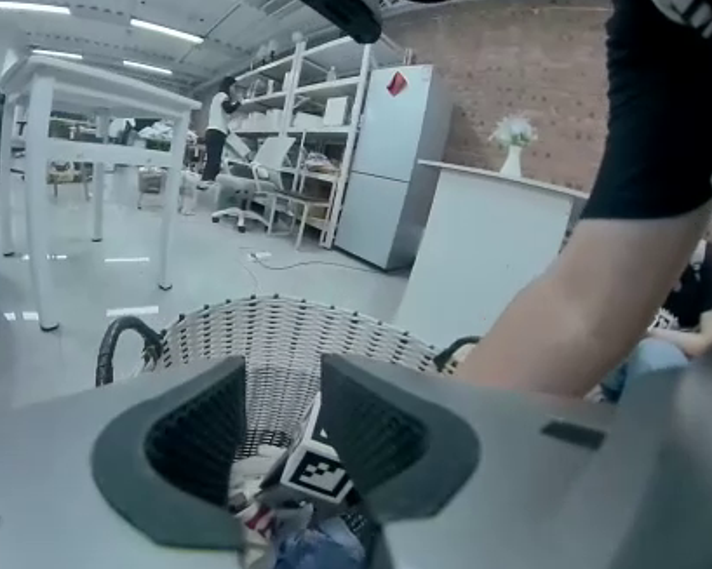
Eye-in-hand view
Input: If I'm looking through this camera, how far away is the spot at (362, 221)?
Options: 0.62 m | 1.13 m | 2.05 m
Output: 2.05 m
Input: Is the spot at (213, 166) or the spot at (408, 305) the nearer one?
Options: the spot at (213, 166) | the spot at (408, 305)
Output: the spot at (408, 305)
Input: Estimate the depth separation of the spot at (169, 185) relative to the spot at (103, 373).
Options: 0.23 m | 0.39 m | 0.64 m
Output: 0.64 m
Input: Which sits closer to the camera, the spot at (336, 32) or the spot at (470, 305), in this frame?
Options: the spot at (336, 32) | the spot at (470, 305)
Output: the spot at (470, 305)
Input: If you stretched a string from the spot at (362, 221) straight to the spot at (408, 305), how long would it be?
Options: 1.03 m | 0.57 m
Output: 1.03 m
